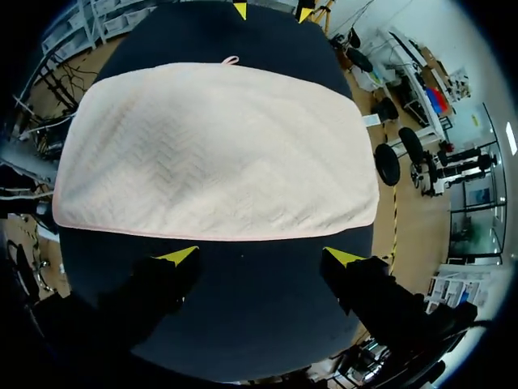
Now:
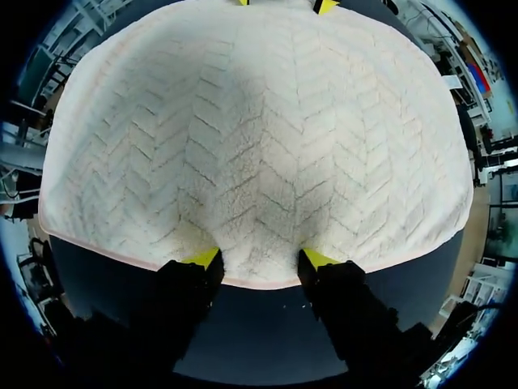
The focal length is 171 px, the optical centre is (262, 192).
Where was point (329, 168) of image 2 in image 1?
[250, 190]
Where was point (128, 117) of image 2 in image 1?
[152, 157]
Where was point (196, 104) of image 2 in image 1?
[192, 157]
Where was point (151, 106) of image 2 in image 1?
[167, 154]
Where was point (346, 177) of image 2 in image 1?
[258, 194]
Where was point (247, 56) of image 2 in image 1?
[217, 131]
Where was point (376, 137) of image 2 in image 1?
[278, 174]
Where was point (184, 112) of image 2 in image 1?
[186, 161]
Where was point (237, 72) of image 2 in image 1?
[211, 141]
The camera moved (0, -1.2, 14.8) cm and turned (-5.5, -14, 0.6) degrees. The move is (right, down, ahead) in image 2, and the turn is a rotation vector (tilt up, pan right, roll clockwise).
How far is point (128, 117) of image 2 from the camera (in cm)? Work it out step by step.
In image 1: (152, 157)
Lens distortion: too large to triangulate
Estimated depth ≈ 10.1 cm
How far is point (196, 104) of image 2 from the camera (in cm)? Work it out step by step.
In image 1: (192, 157)
Lens distortion: too large to triangulate
Estimated depth ≈ 10.3 cm
